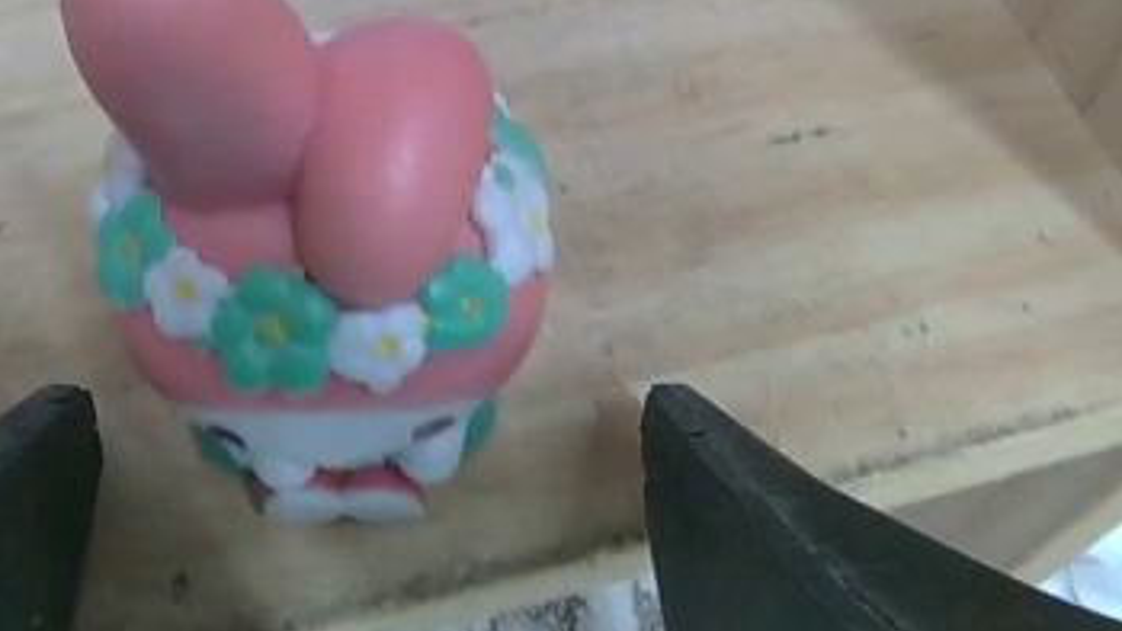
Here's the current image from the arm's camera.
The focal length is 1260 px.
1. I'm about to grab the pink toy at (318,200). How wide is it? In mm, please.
Approximately 41 millimetres
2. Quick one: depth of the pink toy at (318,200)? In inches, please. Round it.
Approximately 4 inches
